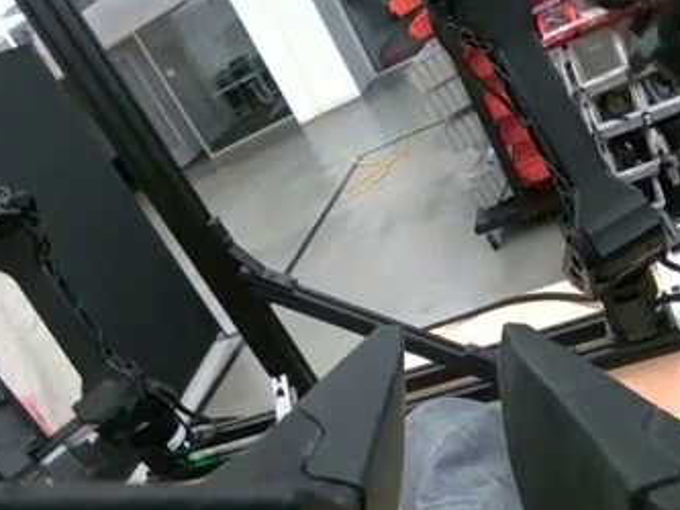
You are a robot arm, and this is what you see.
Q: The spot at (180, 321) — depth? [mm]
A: 3108
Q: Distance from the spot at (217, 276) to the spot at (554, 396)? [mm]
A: 628
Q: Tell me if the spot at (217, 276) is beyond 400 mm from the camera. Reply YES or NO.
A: YES
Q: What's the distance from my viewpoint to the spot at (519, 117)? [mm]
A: 573
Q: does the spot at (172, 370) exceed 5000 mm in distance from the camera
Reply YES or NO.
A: NO
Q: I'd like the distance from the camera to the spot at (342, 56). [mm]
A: 5422
